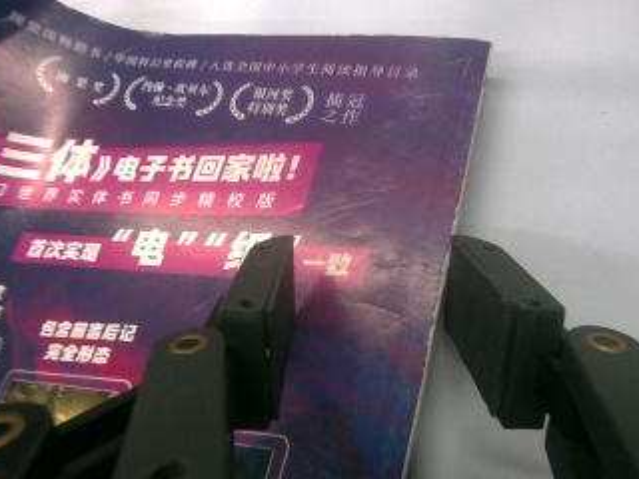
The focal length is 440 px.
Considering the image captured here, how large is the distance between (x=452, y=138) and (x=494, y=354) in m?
0.062

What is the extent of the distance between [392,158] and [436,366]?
5.3 cm

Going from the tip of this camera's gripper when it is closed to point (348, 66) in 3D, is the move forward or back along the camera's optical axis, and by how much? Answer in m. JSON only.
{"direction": "forward", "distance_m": 0.020}

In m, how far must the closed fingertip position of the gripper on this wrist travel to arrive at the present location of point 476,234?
0.032

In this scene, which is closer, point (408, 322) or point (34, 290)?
point (408, 322)

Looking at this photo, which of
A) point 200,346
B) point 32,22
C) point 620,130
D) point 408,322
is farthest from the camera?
point 32,22

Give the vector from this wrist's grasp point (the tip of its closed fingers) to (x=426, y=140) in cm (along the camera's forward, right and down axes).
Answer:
(0.4, 1.6, -3.3)

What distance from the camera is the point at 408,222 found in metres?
0.093

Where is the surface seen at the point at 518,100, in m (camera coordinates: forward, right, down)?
(0.129, 0.060, -0.042)

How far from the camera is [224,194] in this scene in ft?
0.419

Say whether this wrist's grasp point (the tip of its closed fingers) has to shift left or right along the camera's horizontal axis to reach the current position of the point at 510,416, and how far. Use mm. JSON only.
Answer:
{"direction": "right", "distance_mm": 19}

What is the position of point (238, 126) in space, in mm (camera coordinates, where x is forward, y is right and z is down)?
(135, -25, -35)

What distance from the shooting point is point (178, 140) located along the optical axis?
0.458 feet

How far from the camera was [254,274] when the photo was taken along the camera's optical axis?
79mm

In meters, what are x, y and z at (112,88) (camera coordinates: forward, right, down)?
(0.157, -0.074, -0.054)

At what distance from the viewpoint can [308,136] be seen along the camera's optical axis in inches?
5.01

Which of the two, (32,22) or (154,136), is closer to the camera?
(154,136)

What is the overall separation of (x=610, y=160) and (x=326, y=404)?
9.9 cm

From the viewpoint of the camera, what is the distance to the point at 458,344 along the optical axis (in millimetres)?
86

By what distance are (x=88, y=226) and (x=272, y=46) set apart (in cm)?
8.2

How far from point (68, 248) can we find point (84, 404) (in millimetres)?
57

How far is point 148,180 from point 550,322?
11.8 centimetres

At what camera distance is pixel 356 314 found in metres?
0.096

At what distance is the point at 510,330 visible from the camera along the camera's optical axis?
6.7 cm

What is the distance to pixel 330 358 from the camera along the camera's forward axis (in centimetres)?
9.8

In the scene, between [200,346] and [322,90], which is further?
[322,90]

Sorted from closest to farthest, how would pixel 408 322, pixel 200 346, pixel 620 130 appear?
pixel 200 346 → pixel 408 322 → pixel 620 130
